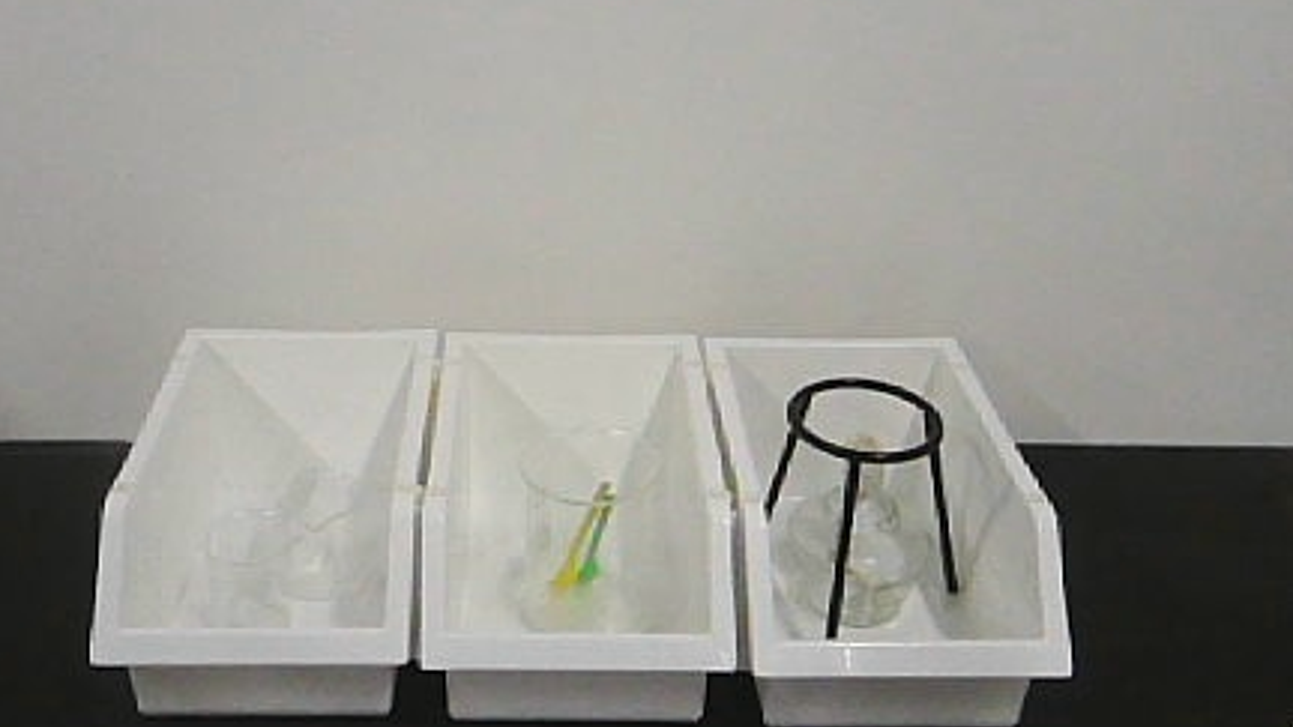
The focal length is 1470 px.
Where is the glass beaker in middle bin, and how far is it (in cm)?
(585, 560), 81.8 cm
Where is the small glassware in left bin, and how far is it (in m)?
(267, 566), 0.842 m
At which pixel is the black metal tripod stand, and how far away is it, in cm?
(797, 435), 89.9 cm
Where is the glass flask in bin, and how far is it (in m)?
(884, 548), 0.856 m
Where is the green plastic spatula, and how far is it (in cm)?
(591, 569), 82.6 cm
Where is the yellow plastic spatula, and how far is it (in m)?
(567, 575), 0.828 m
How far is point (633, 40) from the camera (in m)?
0.89
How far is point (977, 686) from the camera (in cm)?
73.6
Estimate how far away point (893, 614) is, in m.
0.82
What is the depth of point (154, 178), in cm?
92.0
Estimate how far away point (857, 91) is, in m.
0.89
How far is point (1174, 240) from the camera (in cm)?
94.4
